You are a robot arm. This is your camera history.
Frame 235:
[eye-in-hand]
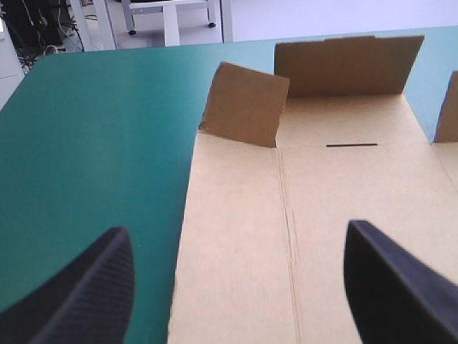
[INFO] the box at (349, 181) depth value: 459 millimeters
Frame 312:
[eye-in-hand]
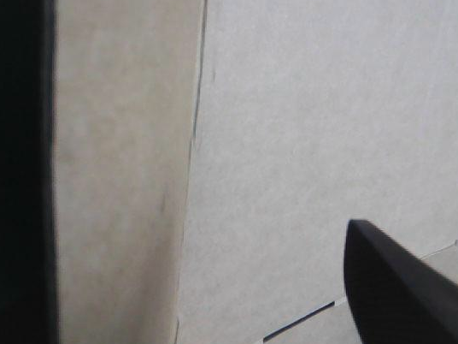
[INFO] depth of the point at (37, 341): 70 millimeters
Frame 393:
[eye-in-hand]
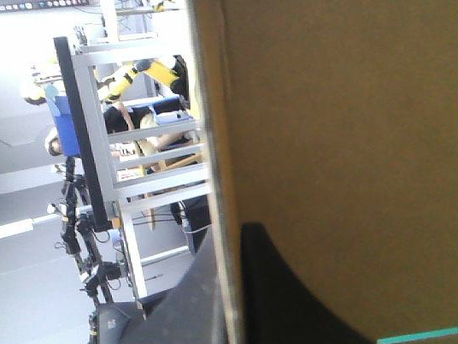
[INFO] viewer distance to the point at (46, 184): 5958 millimeters
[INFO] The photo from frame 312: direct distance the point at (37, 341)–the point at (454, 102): 328 millimeters
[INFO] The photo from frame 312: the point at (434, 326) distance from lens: 72 millimeters
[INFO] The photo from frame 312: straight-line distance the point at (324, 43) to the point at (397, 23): 63 millimeters
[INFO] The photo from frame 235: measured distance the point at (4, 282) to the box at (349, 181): 348 millimeters
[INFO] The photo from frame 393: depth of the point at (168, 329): 72 millimeters
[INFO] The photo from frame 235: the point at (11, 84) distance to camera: 1423 millimeters
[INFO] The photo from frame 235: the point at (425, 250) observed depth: 388 millimeters
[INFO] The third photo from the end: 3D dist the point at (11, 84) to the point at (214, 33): 1212 millimeters
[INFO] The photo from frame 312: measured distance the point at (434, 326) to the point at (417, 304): 7 millimeters
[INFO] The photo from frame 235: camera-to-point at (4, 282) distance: 389 millimeters
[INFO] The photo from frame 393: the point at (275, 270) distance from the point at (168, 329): 28 millimeters
